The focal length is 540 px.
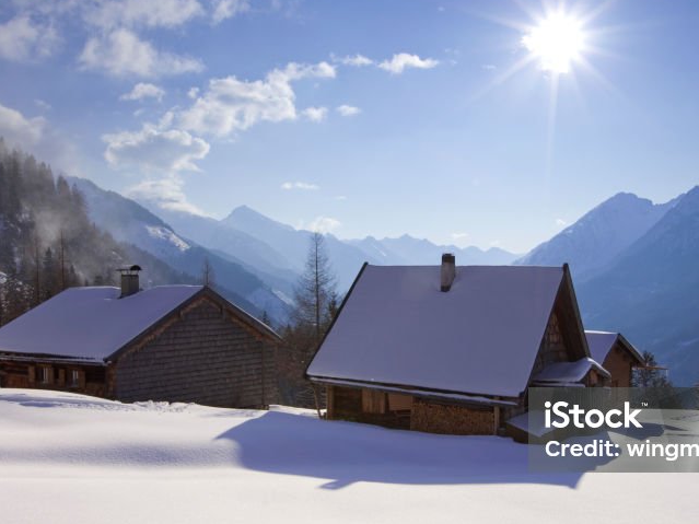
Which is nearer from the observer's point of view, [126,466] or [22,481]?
[22,481]

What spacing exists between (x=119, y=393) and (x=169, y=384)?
84.1 inches

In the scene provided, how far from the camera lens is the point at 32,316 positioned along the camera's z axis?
2820 cm

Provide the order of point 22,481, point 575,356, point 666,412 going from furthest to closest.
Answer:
1. point 666,412
2. point 575,356
3. point 22,481

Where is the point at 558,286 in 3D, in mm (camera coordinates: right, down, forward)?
(7310, 846, 18133)

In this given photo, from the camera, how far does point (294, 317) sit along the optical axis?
46.5 metres

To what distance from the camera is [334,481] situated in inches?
350

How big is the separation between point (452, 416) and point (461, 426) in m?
0.42

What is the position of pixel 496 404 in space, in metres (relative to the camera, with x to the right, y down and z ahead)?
(4.47, 4.35, 15.77)

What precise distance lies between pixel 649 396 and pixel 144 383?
25723mm

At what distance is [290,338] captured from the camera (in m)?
45.6

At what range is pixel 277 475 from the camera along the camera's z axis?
9647mm

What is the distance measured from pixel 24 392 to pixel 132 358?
6.08 m

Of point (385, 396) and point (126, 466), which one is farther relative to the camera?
point (385, 396)

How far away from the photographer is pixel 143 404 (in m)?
17.6

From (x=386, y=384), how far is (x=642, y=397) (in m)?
18.2

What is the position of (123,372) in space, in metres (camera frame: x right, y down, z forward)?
(-8.83, 4.45, 22.41)

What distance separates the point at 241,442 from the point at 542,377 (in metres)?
10.2

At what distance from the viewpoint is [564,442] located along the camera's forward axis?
15.6 metres

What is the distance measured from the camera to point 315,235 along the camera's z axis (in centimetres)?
4206

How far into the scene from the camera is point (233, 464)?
10648mm

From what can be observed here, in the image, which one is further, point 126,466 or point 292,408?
point 292,408

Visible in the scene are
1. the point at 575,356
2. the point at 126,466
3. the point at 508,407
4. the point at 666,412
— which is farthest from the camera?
the point at 666,412
